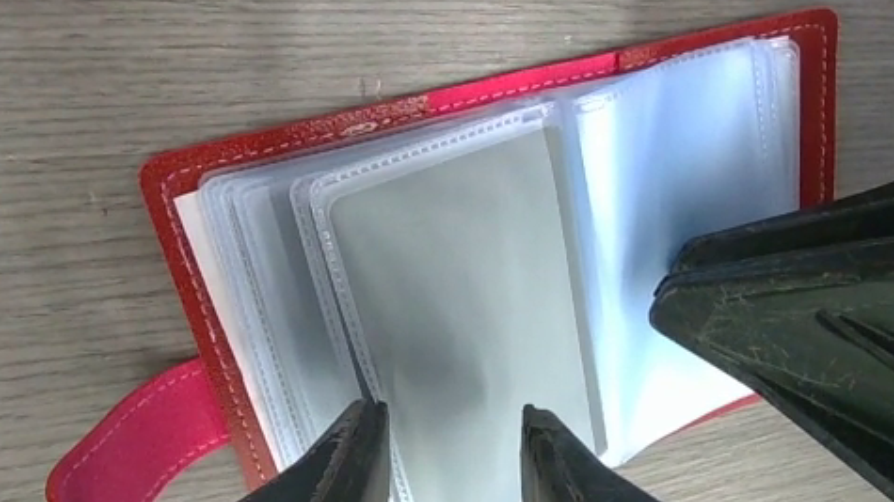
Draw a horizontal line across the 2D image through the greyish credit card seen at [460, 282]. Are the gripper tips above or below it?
Below.

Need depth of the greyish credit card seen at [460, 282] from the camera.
15.8 centimeters.

